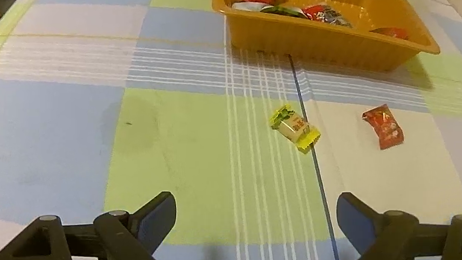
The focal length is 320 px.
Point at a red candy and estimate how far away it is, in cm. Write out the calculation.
Pixel: (384, 126)
Endpoints: (372, 108), (395, 146)
Span in the image = sqrt((395 - 372)**2 + (146 - 108)**2) = 44 px
Physical span ~ 4.6 cm
Depth = focal length * physical span / span in the image = 320 * 4.6 / 44 = 33.5 cm
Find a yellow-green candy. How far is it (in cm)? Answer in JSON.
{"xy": [294, 127], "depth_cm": 28.8}
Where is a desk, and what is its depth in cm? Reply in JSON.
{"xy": [51, 122], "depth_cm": 24.4}
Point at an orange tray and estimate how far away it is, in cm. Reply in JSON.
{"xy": [248, 37], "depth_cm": 33.9}
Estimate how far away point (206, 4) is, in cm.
40.6
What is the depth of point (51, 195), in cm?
20.5
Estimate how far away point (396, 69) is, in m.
0.401
